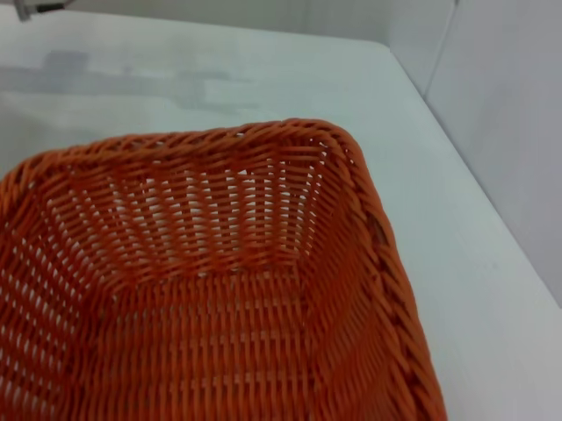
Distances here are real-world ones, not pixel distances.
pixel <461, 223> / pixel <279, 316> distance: 221 millimeters
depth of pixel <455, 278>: 432 millimeters
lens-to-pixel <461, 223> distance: 492 millimeters
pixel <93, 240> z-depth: 334 millimeters
